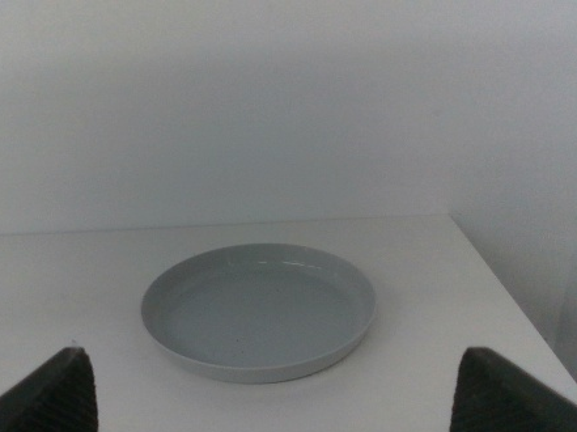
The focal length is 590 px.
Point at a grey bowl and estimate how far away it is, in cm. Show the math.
Location: (259, 308)
Opposite edges: (143, 313), (373, 313)
Size in the image = 373 - 143 = 230 px
Real size ≈ 18.2 cm
Depth = focal length · real size / size in the image = 590 · 18.2 / 230 = 46.7 cm
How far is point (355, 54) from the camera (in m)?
0.578
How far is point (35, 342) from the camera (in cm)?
46.9
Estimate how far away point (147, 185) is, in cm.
64.4
